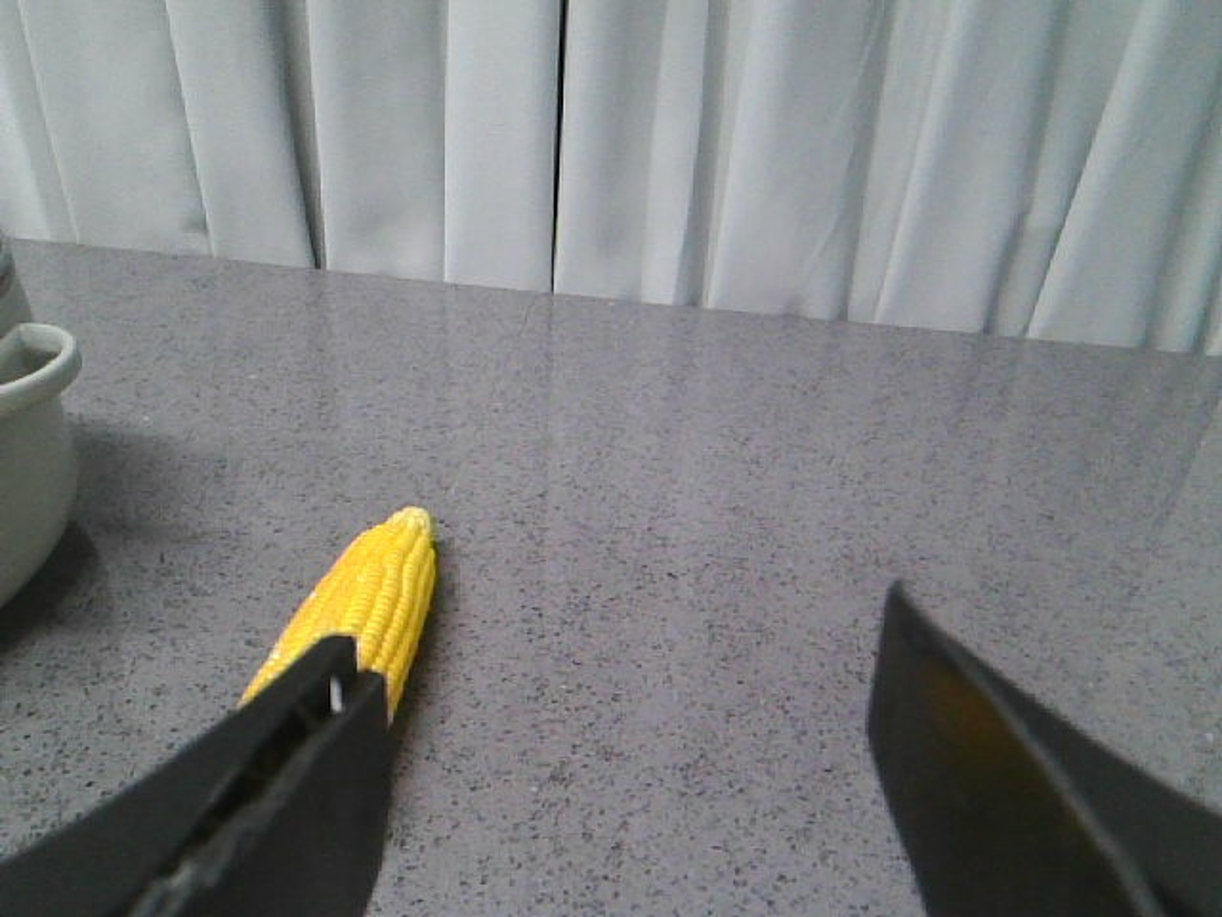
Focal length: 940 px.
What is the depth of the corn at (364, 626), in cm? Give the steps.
Real size ≈ 5.0 cm
Edges: (311, 593), (416, 659)
Size in the image = √((416 − 311)² + (659 − 593)²) = 124 px
Depth = focal length × real size ÷ size in the image = 940 × 5.0 ÷ 124 = 37.9 cm
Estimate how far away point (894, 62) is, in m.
0.68
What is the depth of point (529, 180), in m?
0.75
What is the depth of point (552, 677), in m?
0.41
